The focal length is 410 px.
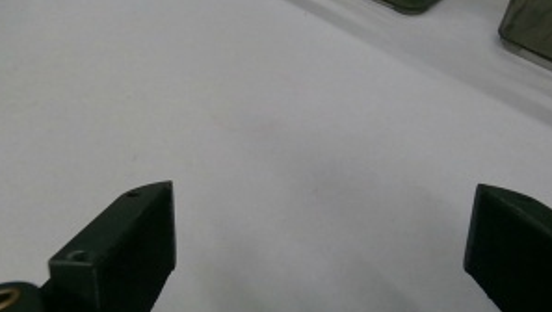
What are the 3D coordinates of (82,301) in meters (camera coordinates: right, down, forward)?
(-0.030, 0.023, 0.062)

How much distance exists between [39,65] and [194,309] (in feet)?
0.540

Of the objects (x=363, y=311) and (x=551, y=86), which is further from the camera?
(x=551, y=86)

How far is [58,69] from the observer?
0.693ft

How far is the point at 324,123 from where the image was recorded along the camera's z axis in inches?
6.63

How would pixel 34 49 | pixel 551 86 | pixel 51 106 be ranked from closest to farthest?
pixel 551 86 < pixel 51 106 < pixel 34 49

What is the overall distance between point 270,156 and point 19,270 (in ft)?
0.322

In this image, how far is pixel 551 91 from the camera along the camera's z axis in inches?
6.56

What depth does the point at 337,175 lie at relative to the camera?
0.151 metres

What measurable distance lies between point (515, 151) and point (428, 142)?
3.1 cm

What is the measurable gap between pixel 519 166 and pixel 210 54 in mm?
146

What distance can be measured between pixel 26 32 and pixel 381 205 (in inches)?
8.81

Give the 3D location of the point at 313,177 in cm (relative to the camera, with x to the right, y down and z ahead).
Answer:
(1.4, 0.8, 15.2)

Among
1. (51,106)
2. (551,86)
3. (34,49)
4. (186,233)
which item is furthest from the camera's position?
(34,49)

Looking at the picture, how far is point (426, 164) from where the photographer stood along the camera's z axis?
0.150 meters

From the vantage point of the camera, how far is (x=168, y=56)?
208mm

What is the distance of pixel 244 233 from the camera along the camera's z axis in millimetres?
140

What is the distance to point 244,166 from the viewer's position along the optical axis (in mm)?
158

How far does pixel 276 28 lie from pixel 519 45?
11.5cm

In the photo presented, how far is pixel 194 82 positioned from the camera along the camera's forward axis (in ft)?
0.635

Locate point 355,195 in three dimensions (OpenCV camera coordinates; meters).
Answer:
(0.029, 0.014, 0.144)

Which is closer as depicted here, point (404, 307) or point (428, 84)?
point (404, 307)
